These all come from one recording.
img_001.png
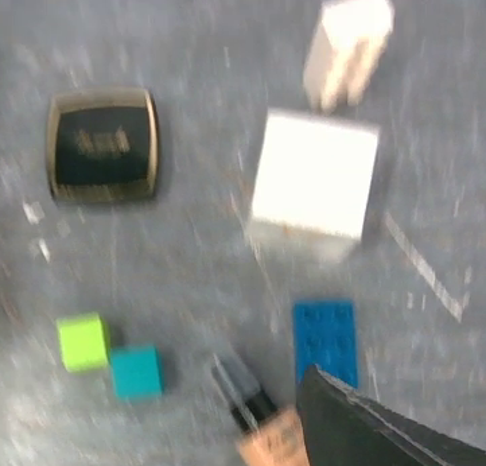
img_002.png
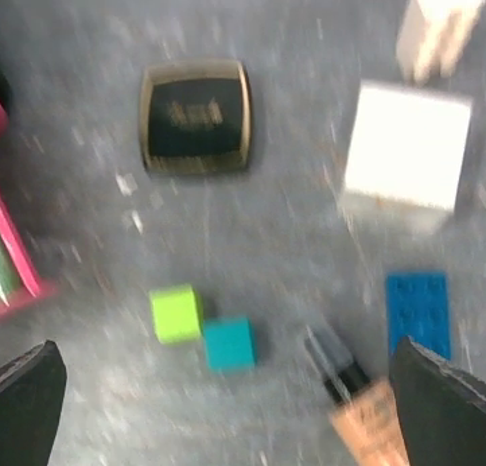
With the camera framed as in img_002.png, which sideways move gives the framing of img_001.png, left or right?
Right
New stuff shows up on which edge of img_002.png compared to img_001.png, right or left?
Left
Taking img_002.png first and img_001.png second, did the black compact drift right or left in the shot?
Left
